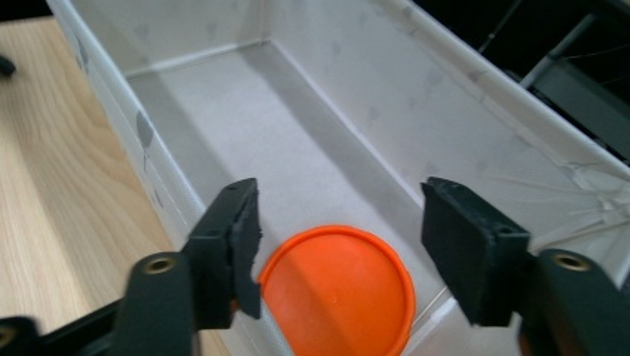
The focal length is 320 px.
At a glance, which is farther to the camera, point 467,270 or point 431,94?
point 431,94

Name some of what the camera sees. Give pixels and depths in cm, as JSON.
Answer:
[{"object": "orange disc", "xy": [338, 287], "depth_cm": 32.8}]

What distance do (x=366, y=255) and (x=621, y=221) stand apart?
210 mm

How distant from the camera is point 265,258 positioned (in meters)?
0.337

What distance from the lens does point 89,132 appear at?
36.9 cm

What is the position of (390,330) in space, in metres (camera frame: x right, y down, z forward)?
(0.074, 0.149, 0.315)

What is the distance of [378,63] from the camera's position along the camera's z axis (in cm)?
37.5

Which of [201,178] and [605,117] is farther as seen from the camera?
[605,117]

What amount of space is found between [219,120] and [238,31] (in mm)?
154

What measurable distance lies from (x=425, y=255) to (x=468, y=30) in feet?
6.119

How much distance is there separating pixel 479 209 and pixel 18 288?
1.199ft

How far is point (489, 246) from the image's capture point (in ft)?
0.230

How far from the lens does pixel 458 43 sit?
0.283 m

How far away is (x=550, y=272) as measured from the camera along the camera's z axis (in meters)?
0.062

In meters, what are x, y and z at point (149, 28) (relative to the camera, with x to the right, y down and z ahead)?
(-0.201, -0.181, 0.390)

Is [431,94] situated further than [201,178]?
No

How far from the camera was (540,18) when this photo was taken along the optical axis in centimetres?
152.6

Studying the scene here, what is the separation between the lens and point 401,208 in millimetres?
403
